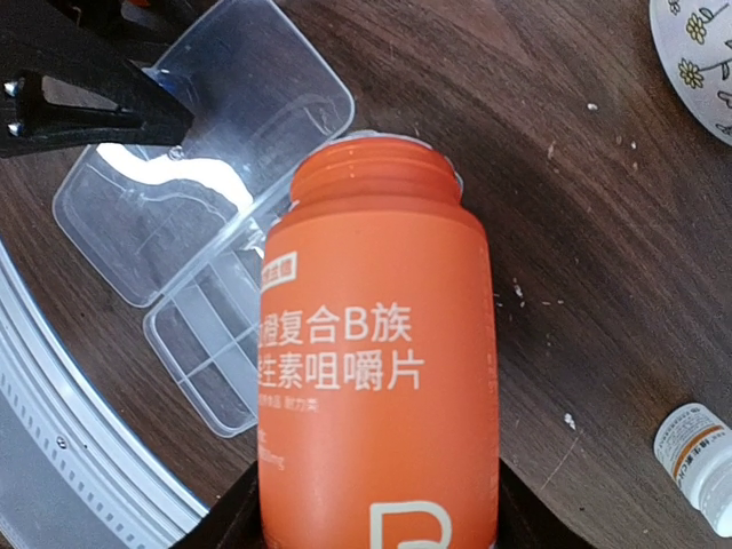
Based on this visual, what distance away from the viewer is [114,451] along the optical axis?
19.2 centimetres

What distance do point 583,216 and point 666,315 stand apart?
5.6 cm

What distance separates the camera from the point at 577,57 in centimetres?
11.6

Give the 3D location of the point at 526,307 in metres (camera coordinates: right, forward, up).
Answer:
(0.057, 0.135, -0.013)

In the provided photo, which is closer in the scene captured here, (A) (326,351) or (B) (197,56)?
(A) (326,351)

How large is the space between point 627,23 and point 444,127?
9.2 cm

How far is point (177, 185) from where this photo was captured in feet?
0.50

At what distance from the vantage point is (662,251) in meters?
0.12

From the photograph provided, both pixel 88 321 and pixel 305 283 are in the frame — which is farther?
pixel 88 321

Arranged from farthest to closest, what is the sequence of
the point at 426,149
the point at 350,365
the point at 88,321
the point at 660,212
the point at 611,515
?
the point at 88,321
the point at 611,515
the point at 660,212
the point at 426,149
the point at 350,365

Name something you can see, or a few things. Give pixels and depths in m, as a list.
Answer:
- uncapped orange bottle (378, 344): 0.060 m

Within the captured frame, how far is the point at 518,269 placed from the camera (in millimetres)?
134

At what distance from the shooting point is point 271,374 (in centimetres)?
6.8

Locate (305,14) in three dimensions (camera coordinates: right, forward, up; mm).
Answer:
(-27, 132, 104)

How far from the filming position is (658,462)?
0.437 feet

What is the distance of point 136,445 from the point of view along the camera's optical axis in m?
0.19

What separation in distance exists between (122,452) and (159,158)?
0.18 metres

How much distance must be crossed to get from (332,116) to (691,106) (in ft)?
0.46
